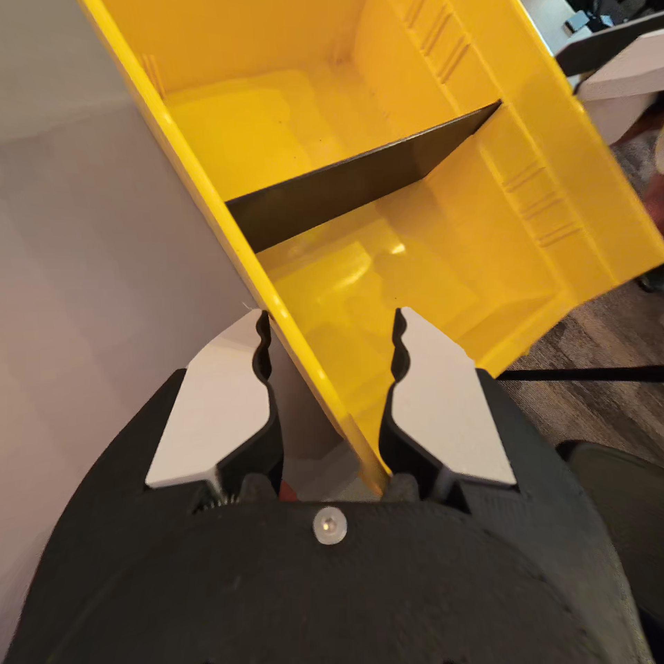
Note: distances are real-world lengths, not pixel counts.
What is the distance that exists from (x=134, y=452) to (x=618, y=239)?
25.9 cm

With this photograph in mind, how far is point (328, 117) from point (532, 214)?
0.576 ft

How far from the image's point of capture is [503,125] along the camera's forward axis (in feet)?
0.618

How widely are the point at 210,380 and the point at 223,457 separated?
0.029m

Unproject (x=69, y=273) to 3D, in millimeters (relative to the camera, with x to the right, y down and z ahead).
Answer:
(-153, -34, 162)

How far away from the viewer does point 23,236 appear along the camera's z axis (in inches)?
6.26

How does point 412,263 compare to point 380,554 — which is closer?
point 380,554

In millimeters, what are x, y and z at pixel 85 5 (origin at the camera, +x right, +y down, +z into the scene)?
(-83, -110, 94)

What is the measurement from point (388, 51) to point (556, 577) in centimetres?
31.7

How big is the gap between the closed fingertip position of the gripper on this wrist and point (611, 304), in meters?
1.901

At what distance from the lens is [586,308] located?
1347mm

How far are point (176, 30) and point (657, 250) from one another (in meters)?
0.307

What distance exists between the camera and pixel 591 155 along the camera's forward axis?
163 millimetres

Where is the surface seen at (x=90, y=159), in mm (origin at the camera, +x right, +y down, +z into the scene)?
(-152, -109, 176)

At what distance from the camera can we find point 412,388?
8.2 centimetres

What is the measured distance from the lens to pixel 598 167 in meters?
0.163

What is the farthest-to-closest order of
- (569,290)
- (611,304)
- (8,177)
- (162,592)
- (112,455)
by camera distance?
(611,304) > (569,290) > (8,177) > (112,455) > (162,592)

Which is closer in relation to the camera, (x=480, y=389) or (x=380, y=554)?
(x=380, y=554)

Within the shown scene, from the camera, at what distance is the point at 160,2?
0.486 ft

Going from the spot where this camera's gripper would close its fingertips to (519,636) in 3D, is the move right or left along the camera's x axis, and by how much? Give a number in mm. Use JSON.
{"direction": "right", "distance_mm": 25}

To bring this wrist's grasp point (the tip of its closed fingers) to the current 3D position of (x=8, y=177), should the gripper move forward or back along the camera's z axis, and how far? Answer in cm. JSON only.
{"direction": "forward", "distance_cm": 1.9}

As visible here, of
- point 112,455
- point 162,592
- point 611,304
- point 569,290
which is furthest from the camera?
point 611,304

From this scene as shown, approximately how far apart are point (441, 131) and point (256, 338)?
0.559 feet

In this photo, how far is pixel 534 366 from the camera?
1.188 m

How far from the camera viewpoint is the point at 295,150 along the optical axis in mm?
215

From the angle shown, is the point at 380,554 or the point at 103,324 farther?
the point at 103,324

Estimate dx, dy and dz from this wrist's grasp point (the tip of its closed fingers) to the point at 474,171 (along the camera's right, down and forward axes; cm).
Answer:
(10.9, -11.3, 7.1)
